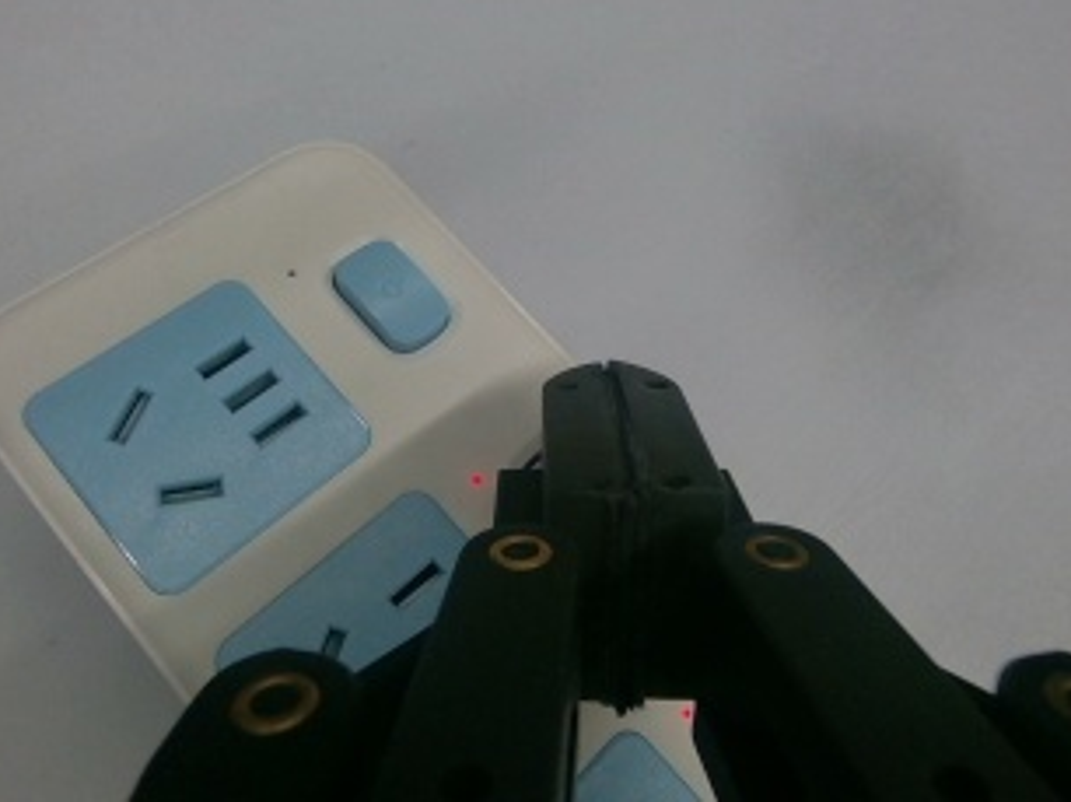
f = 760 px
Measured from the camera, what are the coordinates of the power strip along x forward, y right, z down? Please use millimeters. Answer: (106, -40, 2)
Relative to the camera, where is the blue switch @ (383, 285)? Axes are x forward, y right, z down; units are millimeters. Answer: (116, -23, -15)
